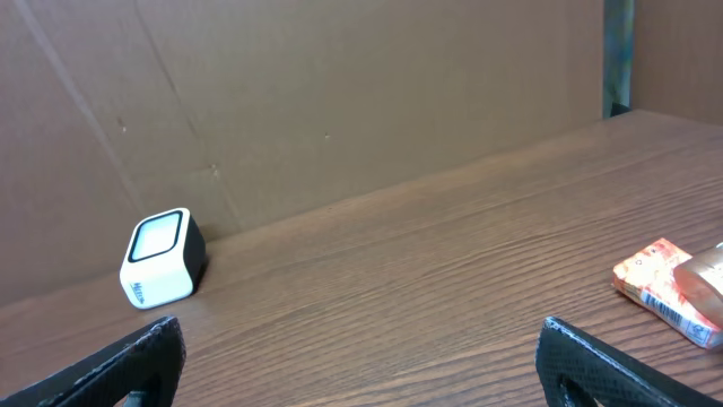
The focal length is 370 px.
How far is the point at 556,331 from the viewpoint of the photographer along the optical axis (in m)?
0.085

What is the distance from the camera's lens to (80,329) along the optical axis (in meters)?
0.504

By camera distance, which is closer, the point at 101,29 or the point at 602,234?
the point at 602,234

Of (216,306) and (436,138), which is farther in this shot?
(436,138)

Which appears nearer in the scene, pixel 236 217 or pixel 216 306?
pixel 216 306

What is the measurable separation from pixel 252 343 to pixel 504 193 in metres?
0.362

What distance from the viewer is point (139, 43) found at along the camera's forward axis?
0.515 m

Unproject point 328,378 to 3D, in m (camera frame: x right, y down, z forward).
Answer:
(-0.026, 0.151, 0.313)

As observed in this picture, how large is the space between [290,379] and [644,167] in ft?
1.558

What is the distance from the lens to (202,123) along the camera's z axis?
56.8cm

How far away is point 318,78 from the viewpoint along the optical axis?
0.557 meters

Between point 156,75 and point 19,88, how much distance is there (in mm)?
194

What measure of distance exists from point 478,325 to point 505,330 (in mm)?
22

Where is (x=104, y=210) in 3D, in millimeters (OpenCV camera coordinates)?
(-427, 15, 610)

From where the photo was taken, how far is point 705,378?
22.8 centimetres

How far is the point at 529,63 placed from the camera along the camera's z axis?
0.580 m

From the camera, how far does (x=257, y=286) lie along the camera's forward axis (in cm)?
47.1
